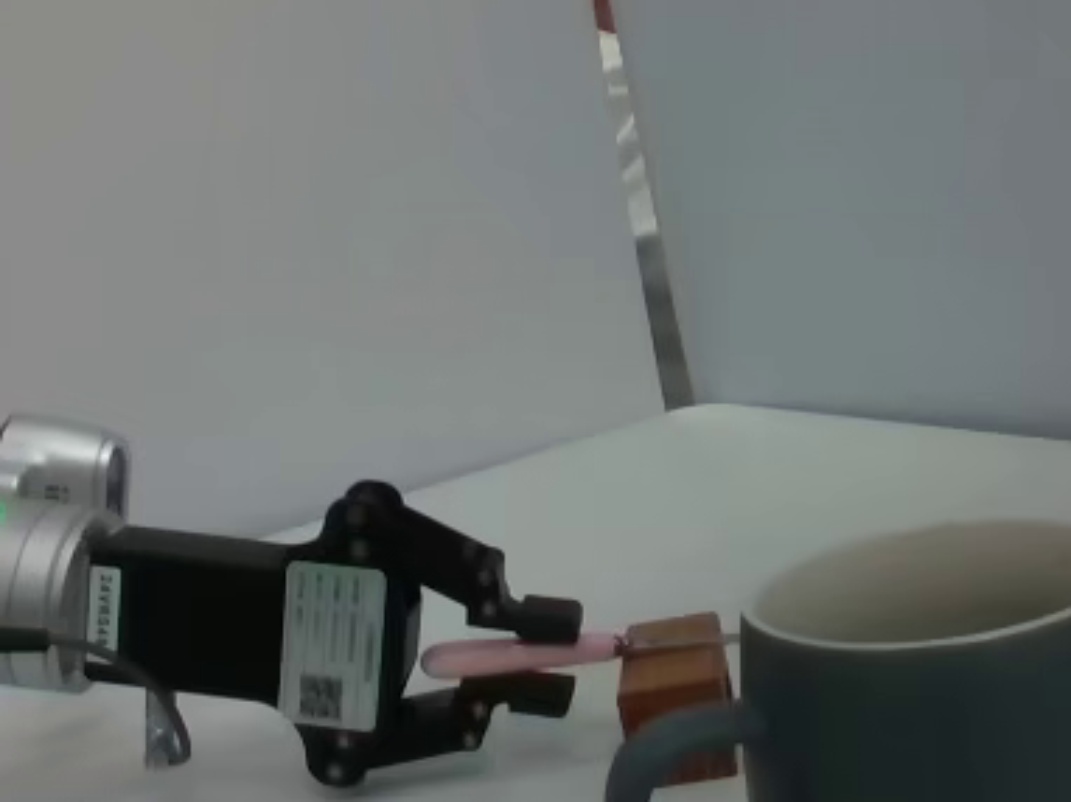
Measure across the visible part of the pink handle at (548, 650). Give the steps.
Actual size ≈ 6.1 cm
Endpoints: (421, 664), (622, 642)
Size in the image = sqrt((622 - 421)^2 + (664 - 642)^2) = 202 px
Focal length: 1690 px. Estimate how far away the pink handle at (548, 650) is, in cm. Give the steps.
Distance from the camera = focal length * actual size / size in the image = 1690 * 6.1 / 202 = 51.0 cm
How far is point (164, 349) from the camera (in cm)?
87.8
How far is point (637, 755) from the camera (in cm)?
32.6
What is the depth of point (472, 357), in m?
0.957
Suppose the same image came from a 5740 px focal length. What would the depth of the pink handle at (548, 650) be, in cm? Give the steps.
Distance from the camera = focal length * actual size / size in the image = 5740 * 6.1 / 202 = 173.3 cm
